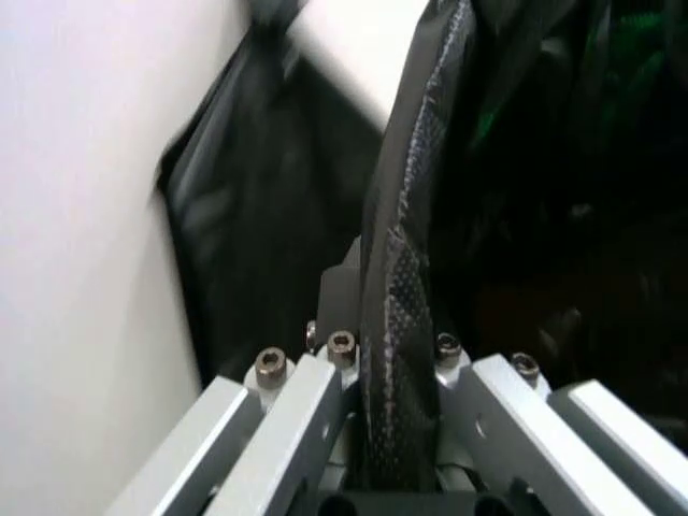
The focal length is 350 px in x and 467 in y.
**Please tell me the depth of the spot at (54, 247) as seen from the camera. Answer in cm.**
roughly 28.3 cm

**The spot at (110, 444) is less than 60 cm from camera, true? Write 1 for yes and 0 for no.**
1

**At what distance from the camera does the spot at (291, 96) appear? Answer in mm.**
roughly 392 mm

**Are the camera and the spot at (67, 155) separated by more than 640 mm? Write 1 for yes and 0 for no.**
0

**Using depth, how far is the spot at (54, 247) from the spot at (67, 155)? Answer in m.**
roughly 0.058 m

